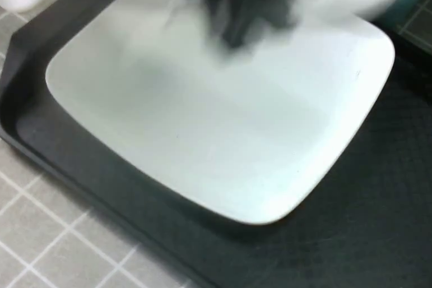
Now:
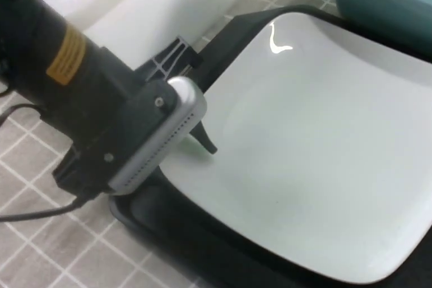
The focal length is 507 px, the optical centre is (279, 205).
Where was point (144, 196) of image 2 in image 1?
[32, 115]
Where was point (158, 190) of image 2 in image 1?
[50, 111]
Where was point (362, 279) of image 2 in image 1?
[259, 220]
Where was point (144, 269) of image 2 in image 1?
[29, 194]
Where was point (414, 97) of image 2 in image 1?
[328, 41]
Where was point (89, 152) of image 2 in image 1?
moved
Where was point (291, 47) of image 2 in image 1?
out of view
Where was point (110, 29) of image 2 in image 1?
out of view
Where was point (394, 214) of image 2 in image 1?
[297, 157]
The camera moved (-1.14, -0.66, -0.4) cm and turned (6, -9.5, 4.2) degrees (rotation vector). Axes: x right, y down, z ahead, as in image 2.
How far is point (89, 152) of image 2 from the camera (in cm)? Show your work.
In image 1: it moved, so can't triangulate
Depth ≈ 32.0 cm
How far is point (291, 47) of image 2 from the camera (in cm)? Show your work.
In image 1: out of view, so can't triangulate
Depth ≈ 51.7 cm
